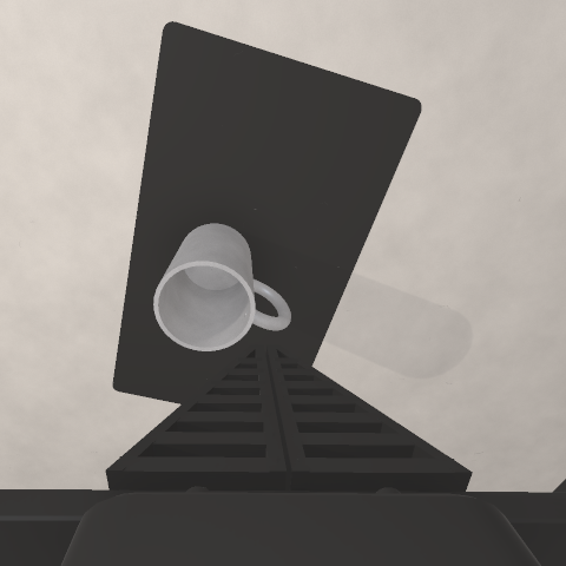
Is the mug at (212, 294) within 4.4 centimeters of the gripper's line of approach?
no

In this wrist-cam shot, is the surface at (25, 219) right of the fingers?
no

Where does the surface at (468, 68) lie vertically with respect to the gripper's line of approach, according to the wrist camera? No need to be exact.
up 13 centimeters

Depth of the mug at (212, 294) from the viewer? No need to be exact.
around 31 centimeters

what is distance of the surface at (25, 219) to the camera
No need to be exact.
around 29 centimeters

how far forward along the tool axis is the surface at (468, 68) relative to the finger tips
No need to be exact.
around 18 centimeters

